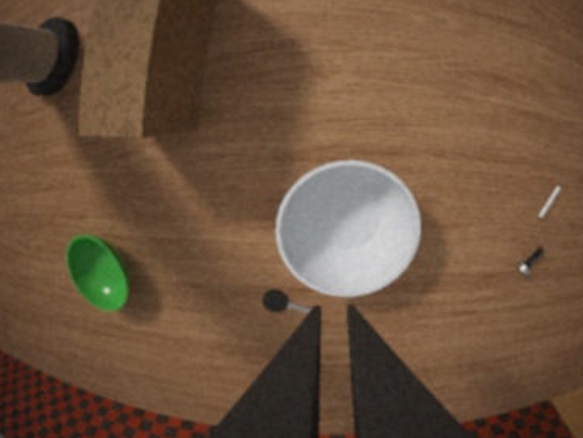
**Does the end effector need a leftward or rightward shift to align with the box located at (147,43)? Answer in JSON.**
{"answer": "left"}

**Give me the in-plane correction for aiming the gripper at pixel (389,22). Report lengths in millimeters. Answer in JSON. Positive means right and up.**
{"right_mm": 49, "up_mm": 161}

**What is the depth value of the bolt located at (528,261) (millimeters)? Answer in JSON.**
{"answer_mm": 282}

